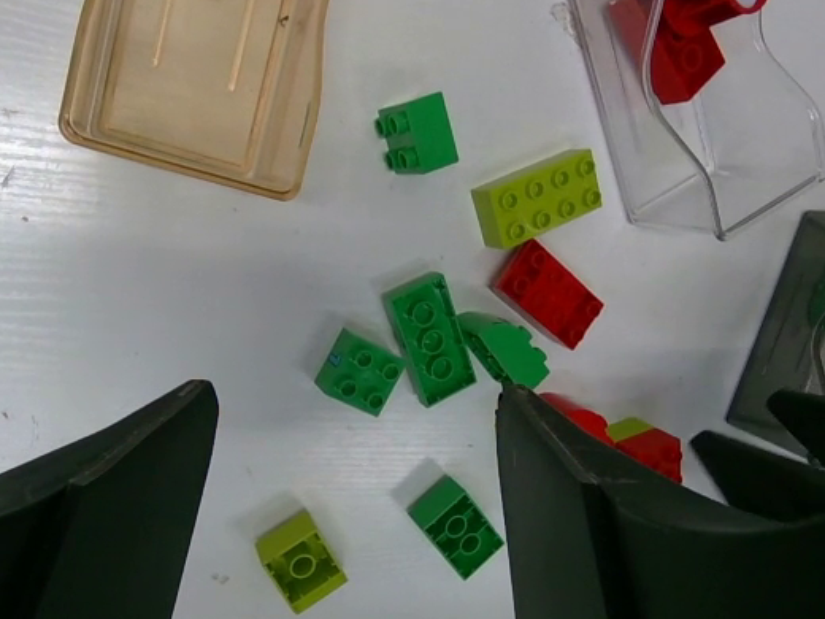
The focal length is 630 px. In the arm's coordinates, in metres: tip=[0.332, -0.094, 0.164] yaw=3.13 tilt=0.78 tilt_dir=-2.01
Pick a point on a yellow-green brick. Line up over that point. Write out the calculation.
Yellow-green brick: at (549, 194)
Going straight down, the gripper lands at: (231, 304)
Offset right in the picture ≈ 0.157 m
Offset up in the picture ≈ 0.051 m
Picture right, in the arm's axes = (cos(yaw), sin(yaw)) = (cos(3.13), sin(3.13)) = (-1.000, 0.012)
Picture up, in the arm's axes = (-sin(yaw), cos(yaw)) = (-0.012, -1.000)
Move = offset right · picture right + offset up · picture up = 0.157 · (-1.000, 0.012) + 0.051 · (-0.012, -1.000) = (-0.158, -0.049) m
Goal = tip + move = (0.332, -0.094) + (-0.158, -0.049) = (0.174, -0.143) m
Distance to move = √((-0.158)² + (-0.049)²) = 0.165 m
Lined up before moving (within 0.02 m)? 0.165 ≥ 0.02, so no
